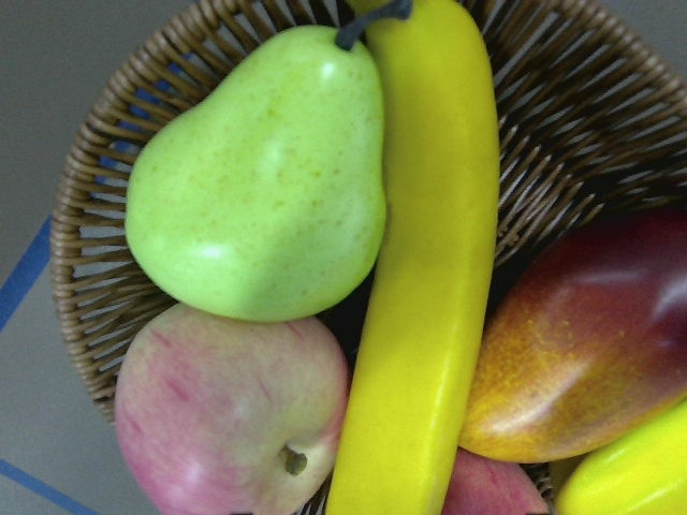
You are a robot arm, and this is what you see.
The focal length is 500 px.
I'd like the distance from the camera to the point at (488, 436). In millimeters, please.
167
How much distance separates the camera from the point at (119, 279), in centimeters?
21.1
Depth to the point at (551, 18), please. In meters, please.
0.146
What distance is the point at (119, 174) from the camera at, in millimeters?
169
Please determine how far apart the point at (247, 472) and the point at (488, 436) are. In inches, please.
3.1
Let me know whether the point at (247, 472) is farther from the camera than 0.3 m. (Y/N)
N
